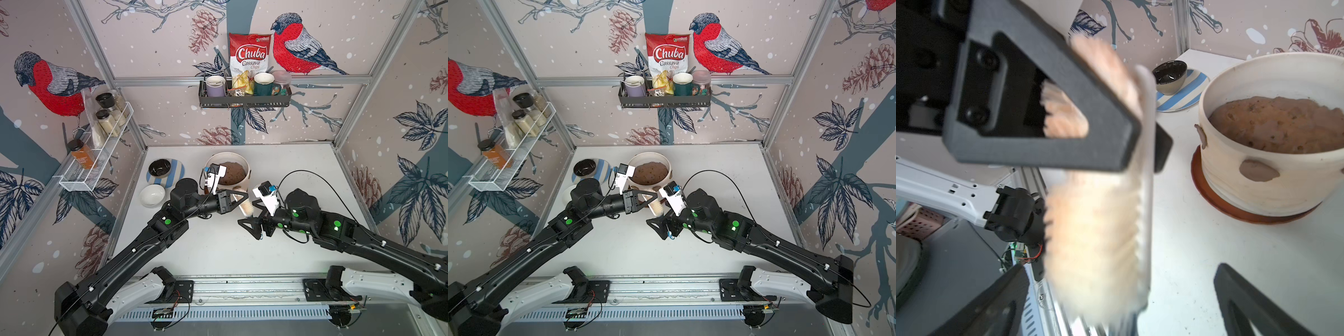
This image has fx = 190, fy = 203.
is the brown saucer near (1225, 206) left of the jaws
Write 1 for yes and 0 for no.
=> 0
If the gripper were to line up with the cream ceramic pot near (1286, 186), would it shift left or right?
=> right
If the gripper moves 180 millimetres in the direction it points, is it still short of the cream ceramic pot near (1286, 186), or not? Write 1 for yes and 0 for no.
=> 0
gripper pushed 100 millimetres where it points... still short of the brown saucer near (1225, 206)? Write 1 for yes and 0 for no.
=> 1
